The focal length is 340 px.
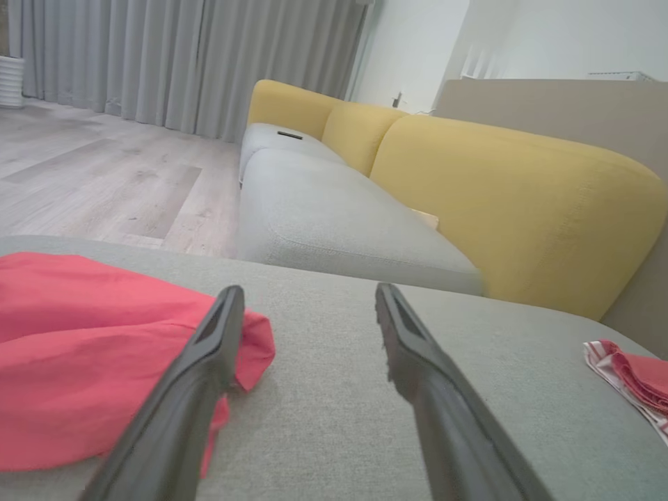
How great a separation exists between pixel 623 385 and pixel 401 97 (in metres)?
2.252

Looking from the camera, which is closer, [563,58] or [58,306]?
[58,306]

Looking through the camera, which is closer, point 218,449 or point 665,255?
point 218,449

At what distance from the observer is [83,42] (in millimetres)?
2896

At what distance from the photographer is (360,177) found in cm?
151.1

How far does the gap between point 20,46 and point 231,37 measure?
1.829 metres

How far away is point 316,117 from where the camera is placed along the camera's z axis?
2.815 metres

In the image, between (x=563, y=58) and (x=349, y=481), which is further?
(x=563, y=58)

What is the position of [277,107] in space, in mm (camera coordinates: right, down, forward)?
(-462, -1162, 2780)

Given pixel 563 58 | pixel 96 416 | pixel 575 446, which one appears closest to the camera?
pixel 96 416

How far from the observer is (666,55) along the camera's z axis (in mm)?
1067

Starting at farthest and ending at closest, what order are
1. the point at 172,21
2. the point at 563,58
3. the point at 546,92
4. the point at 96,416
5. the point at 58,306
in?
the point at 172,21 → the point at 563,58 → the point at 546,92 → the point at 58,306 → the point at 96,416

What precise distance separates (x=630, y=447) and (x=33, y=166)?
214.4cm

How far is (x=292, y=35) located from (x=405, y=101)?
1766 millimetres

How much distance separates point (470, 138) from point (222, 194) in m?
1.303

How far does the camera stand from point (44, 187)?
1.322 m

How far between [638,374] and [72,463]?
545 millimetres

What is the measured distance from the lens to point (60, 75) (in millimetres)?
2938

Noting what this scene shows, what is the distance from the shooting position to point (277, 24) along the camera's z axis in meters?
3.259

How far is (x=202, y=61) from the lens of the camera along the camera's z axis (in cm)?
321.9

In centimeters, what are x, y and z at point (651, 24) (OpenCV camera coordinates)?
(101.9, -72.6, 112.3)

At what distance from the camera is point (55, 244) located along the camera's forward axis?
1.293 feet

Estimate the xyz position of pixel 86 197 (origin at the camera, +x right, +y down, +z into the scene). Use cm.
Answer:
(-103.6, -22.3, 134.4)
